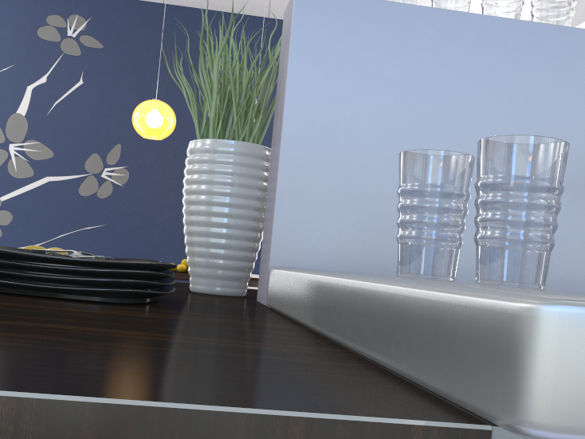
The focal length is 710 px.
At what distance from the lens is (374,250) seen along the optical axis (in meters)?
1.01

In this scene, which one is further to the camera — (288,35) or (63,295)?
(288,35)

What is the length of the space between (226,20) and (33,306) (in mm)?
7196

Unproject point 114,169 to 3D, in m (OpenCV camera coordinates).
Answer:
(-1.82, -0.51, 7.18)

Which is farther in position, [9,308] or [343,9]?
[343,9]

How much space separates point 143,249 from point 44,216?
3.43 feet

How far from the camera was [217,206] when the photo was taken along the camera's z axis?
1107 mm

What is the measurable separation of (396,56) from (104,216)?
6.46m

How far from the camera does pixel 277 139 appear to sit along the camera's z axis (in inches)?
40.3

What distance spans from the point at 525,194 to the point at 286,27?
23.3 inches

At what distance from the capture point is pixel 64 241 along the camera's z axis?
7064 millimetres

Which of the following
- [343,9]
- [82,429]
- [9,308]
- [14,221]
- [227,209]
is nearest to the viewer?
[82,429]

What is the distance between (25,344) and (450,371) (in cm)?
22

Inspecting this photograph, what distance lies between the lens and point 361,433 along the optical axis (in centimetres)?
27

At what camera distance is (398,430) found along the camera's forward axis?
277 millimetres

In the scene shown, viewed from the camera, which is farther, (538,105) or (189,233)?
(189,233)

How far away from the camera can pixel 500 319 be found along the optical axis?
29 centimetres

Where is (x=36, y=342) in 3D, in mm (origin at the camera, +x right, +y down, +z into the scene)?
(-143, 69, 386)

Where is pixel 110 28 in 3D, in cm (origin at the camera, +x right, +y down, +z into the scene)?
(-187, -196, 725)

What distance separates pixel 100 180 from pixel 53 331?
274 inches

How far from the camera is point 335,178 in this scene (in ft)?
3.29

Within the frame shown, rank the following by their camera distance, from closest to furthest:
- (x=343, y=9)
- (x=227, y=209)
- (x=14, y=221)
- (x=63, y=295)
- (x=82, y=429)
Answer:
(x=82, y=429)
(x=63, y=295)
(x=343, y=9)
(x=227, y=209)
(x=14, y=221)

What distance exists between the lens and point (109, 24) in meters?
7.25
